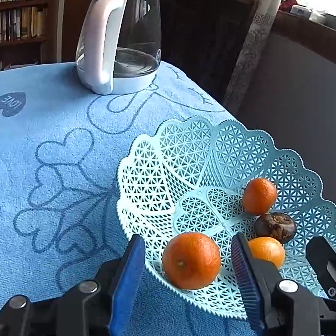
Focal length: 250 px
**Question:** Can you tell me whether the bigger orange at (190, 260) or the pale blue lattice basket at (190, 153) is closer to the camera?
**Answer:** the bigger orange

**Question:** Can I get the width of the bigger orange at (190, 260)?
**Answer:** 35 mm

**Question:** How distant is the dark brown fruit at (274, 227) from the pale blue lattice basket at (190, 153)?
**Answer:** 121 mm

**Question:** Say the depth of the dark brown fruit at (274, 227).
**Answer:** 214 mm

